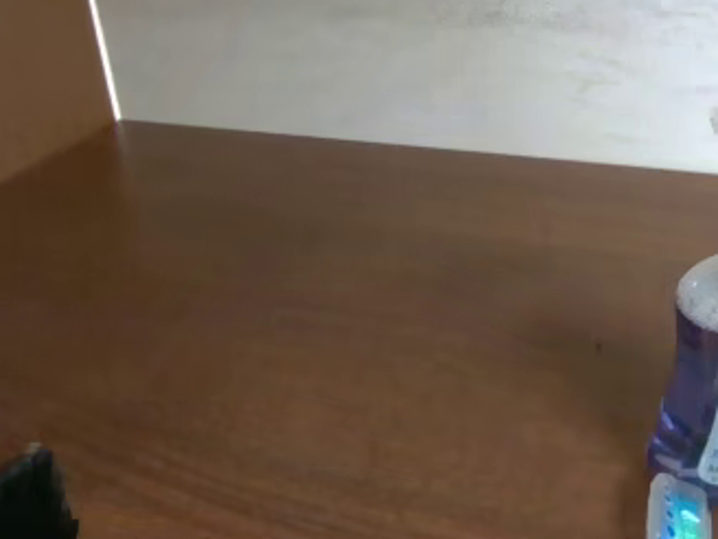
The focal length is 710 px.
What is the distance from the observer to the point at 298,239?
0.527 meters

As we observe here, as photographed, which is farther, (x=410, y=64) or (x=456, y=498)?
(x=410, y=64)

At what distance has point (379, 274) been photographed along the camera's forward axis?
0.480 metres

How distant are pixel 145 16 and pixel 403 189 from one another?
0.336m

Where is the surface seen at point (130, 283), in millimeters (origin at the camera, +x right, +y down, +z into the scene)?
(-153, 9, 494)

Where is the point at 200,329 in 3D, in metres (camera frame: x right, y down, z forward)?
(-0.095, 0.036, 0.441)

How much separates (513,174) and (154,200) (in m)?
0.303

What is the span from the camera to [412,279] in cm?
47.1

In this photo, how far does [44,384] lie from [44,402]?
1.6 cm

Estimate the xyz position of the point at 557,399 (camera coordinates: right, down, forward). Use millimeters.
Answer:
(102, 67, 362)

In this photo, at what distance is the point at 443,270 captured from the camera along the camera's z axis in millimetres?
476

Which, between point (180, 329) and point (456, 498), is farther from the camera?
point (180, 329)

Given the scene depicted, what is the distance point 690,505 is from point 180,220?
1.374ft

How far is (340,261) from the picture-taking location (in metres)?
0.498

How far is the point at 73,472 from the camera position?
13.78 inches

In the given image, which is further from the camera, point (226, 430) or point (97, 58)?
point (97, 58)

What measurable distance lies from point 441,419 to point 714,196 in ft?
1.077

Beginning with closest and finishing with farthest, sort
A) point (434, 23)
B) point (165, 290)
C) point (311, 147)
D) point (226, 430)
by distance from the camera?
point (226, 430) < point (165, 290) < point (434, 23) < point (311, 147)

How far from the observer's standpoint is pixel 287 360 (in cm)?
40.9

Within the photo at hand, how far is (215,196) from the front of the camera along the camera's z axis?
0.605 metres

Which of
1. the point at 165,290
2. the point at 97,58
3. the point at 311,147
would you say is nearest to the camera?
the point at 165,290

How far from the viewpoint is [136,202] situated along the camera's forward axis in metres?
0.603

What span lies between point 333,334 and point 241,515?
0.132 metres
